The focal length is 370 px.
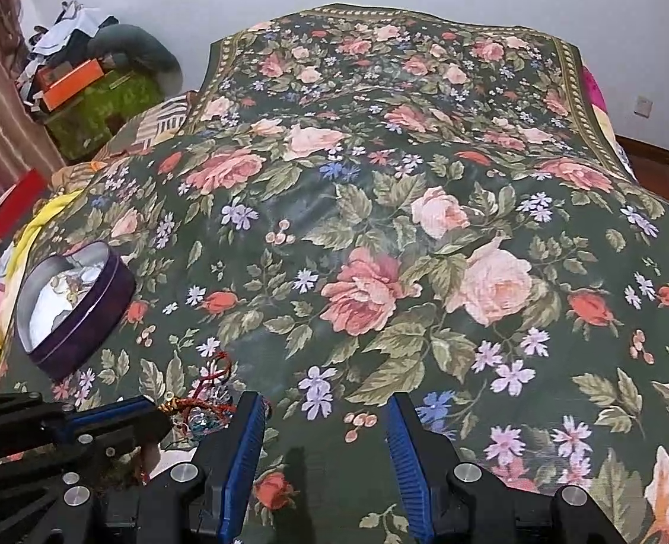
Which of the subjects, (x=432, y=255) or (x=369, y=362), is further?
(x=432, y=255)

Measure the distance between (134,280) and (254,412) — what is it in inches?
7.57

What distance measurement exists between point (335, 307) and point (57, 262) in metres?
0.228

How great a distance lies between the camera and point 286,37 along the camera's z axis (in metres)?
0.611

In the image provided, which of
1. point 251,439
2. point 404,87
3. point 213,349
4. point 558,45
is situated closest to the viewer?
point 251,439

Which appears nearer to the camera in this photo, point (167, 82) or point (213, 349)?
point (213, 349)

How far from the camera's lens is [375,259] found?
207 mm

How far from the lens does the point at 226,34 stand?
1.316 m

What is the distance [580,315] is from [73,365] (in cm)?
28.5

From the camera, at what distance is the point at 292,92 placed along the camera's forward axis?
57.2 cm

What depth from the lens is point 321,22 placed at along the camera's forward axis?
637 mm

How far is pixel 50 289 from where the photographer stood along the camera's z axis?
223mm

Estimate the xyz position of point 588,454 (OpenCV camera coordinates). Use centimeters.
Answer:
(7.7, 5.1, 8.0)

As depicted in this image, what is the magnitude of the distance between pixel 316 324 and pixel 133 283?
0.481 feet

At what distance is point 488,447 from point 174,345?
0.174 meters

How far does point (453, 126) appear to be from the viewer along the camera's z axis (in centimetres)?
40.2

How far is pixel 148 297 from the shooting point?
233mm

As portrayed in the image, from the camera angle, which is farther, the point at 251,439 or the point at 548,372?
the point at 548,372

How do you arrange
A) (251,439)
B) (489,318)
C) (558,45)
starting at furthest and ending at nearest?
(558,45), (489,318), (251,439)

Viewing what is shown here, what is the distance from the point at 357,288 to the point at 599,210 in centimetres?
14.7

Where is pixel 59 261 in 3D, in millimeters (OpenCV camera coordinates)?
(-218, -15, 233)

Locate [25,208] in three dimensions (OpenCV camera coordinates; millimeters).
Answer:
(-1010, -248, 879)

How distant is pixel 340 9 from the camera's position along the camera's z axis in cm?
66.2
